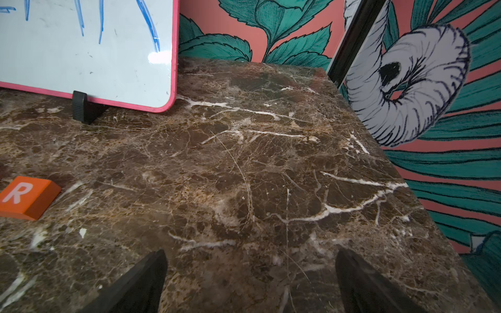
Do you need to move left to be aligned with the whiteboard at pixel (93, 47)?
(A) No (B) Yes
(B) Yes
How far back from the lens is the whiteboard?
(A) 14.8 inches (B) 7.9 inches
(B) 7.9 inches
